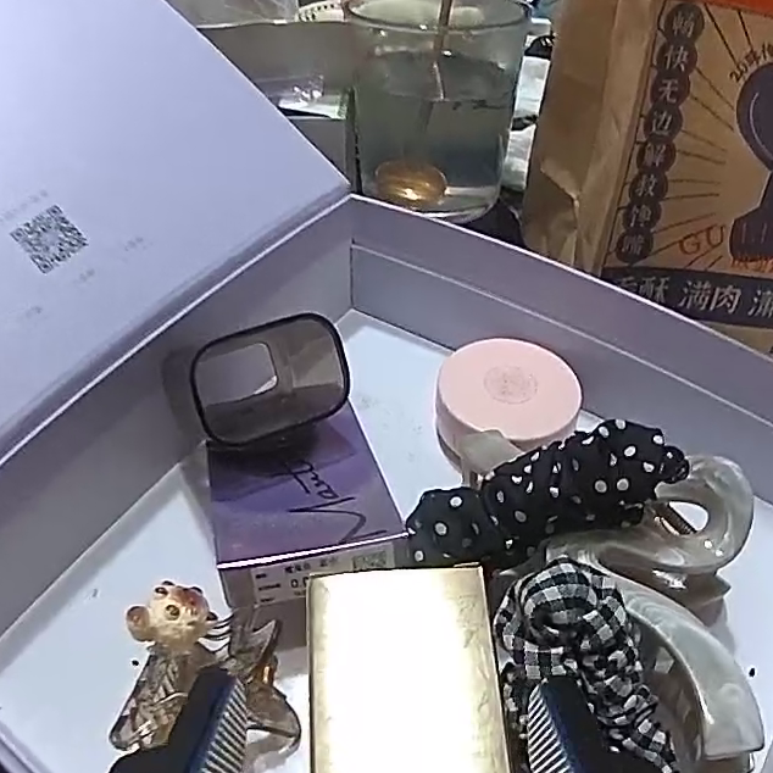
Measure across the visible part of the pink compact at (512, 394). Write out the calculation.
True size ~ 5.1 cm
Edges: (435, 401), (579, 389)
Apparent size = sqrt((579 - 435)**2 + (401 - 389)**2) = 144 px
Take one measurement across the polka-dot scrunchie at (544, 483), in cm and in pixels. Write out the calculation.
True size ~ 8.1 cm
Edges: (397, 557), (680, 449)
Apparent size = sqrt((680 - 397)**2 + (557 - 449)**2) = 303 px
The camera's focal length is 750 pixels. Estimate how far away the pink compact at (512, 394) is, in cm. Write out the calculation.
Distance = focal length * true size / apparent size = 750 * 5.1 / 144 = 26.6 cm
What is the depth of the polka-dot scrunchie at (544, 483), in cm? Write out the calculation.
Distance = focal length * true size / apparent size = 750 * 8.1 / 303 = 20.0 cm
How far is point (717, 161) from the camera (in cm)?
22.2
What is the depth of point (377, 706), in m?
0.16
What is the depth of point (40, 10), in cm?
22.2
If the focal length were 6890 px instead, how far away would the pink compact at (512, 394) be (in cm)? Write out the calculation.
Distance = focal length * true size / apparent size = 6890 * 5.1 / 144 = 244.0 cm
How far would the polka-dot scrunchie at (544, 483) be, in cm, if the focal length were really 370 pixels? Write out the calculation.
Distance = focal length * true size / apparent size = 370 * 8.1 / 303 = 9.9 cm
